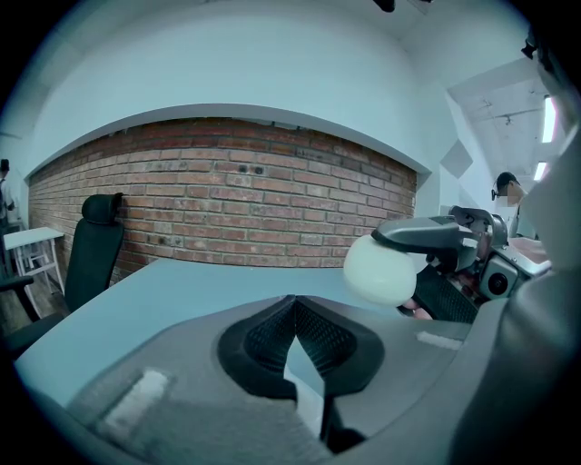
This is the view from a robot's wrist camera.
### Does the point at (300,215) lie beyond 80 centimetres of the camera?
no

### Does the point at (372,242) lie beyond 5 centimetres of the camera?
yes

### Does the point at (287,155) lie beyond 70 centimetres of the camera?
no

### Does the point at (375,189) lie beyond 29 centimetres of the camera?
yes

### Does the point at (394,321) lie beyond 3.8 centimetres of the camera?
yes

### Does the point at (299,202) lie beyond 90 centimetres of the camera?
no

